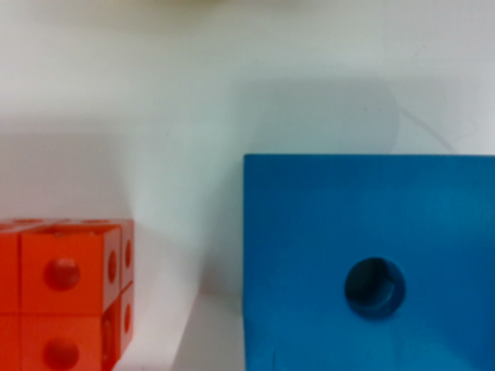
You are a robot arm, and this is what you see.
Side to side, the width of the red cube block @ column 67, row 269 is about 2.4 centimeters.
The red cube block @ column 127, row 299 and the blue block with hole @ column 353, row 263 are 6.5 centimeters apart.
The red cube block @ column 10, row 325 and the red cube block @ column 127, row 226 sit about 4.0 centimeters from each other.
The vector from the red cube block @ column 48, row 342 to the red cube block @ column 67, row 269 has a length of 1.7 centimeters.
